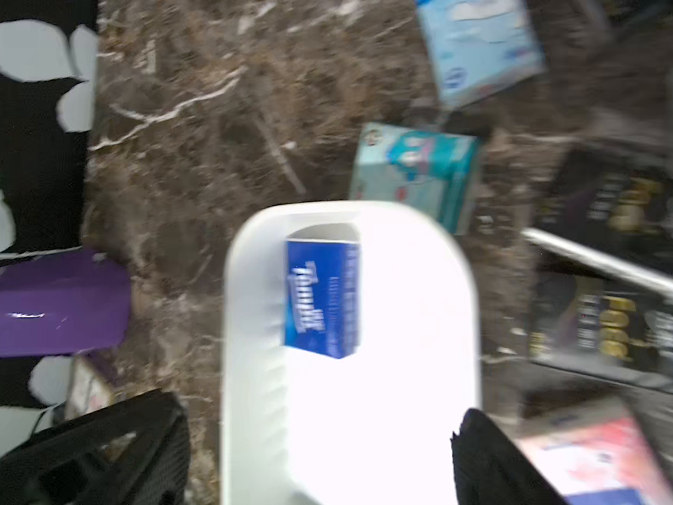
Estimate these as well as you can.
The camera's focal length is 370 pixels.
To grab the blue tissue pack at pixel (x=473, y=14), should the gripper head left or right in the camera's view?
Right.
Is it false that the blue tissue pack at pixel (x=473, y=14) sits right of the photo's centre?
No.
